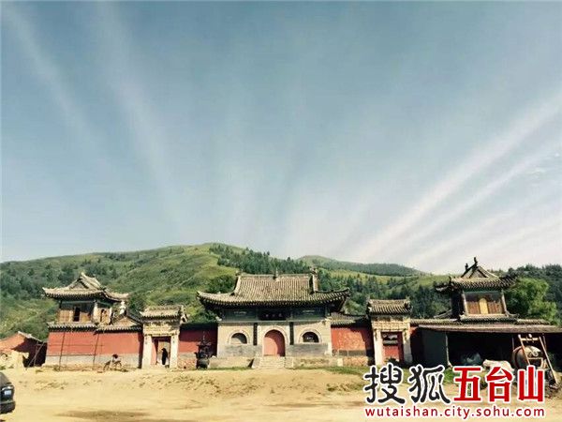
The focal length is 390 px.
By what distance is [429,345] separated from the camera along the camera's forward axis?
96.3ft

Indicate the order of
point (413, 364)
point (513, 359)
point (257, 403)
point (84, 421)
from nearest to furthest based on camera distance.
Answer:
point (84, 421)
point (257, 403)
point (513, 359)
point (413, 364)

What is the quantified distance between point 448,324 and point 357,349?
7626 mm

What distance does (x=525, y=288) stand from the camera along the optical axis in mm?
45344

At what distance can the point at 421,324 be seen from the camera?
3159 centimetres

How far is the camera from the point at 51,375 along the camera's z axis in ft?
94.7

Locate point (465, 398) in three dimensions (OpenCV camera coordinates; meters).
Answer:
(8.45, 8.54, 18.03)

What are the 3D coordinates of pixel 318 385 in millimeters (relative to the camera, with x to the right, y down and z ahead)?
(2149, 9895, 22359)

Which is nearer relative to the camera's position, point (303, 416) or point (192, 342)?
point (303, 416)

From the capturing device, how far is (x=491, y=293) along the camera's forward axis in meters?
33.5

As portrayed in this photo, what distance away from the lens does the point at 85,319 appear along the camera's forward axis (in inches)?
1367

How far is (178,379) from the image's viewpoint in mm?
25266

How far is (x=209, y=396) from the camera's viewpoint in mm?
20656

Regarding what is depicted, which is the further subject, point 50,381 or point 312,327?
point 312,327

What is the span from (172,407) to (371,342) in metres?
18.3

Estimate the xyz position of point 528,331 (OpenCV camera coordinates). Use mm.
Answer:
(14592, 7089, 23250)

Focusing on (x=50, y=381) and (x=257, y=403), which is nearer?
(x=257, y=403)

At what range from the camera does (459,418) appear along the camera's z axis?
14.6m

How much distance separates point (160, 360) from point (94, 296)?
331 inches

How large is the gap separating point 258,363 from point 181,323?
7466mm

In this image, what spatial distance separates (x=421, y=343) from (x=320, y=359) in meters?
8.01

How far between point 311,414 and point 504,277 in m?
24.9

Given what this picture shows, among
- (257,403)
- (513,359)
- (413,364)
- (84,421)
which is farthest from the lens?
(413,364)
